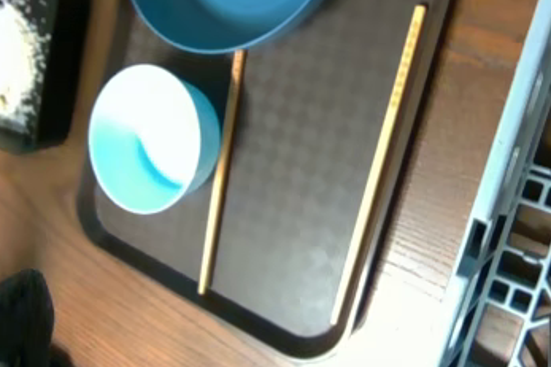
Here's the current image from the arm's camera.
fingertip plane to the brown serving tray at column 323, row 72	30.3 centimeters
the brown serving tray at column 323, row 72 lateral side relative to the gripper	right
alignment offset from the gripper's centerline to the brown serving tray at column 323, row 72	right by 1.9 centimeters, down by 5.7 centimeters
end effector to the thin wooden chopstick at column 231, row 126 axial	31.7 centimeters
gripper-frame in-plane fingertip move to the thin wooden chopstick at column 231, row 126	left by 5.5 centimeters, down by 10.9 centimeters
